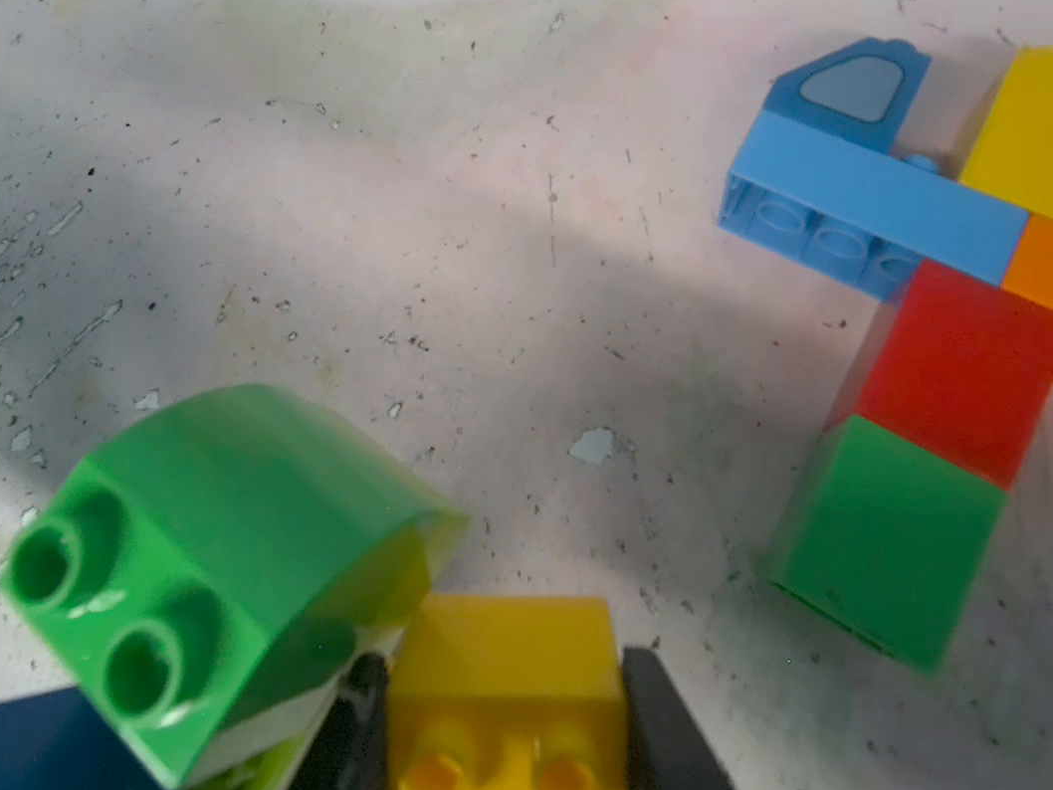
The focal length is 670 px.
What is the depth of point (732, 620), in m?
0.170
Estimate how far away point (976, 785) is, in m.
0.150
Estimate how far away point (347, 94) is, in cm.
25.0
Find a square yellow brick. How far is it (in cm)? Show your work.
Pixel: (505, 659)
Endpoints: (389, 719), (628, 724)
Span in pixels = sqrt((628 - 389)^2 + (724 - 719)^2) = 239 px
Physical span: about 2.9 cm
Distance = focal length * physical span / span in pixels = 670 * 2.9 / 239 = 8.1 cm
